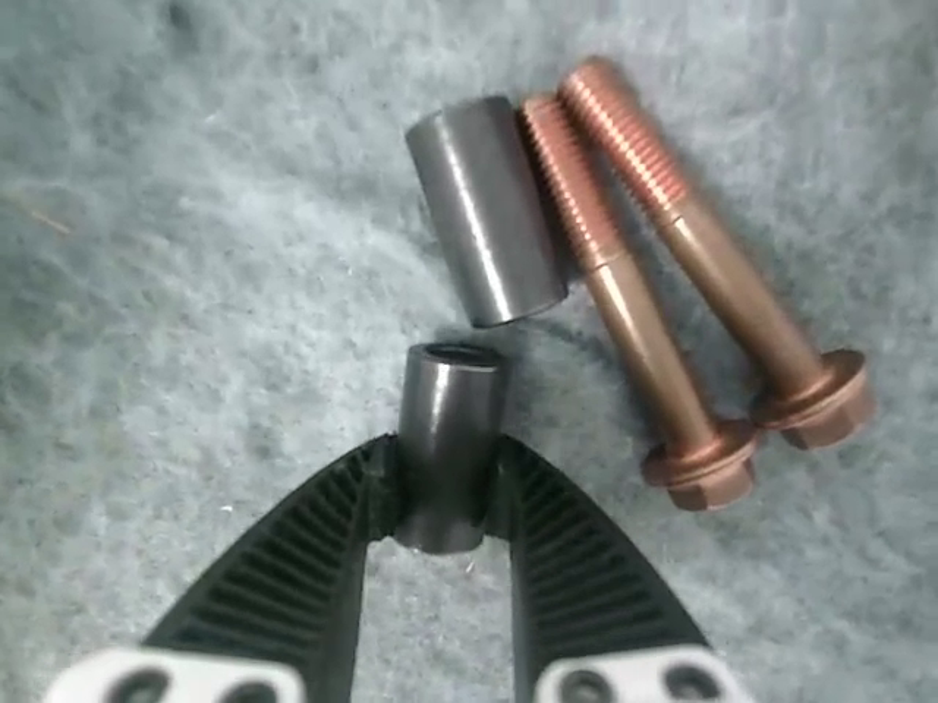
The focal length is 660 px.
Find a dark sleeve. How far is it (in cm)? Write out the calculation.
Pixel: (452, 418)
Edges: (433, 552), (460, 343)
Size in pixels = √((460 − 433)² + (552 − 343)²) = 211 px
True size ≈ 3.8 cm
Depth = focal length × true size / size in pixels = 660 × 3.8 / 211 = 11.9 cm
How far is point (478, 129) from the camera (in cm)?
10.1
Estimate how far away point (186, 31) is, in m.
0.114
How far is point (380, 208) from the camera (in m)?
0.118
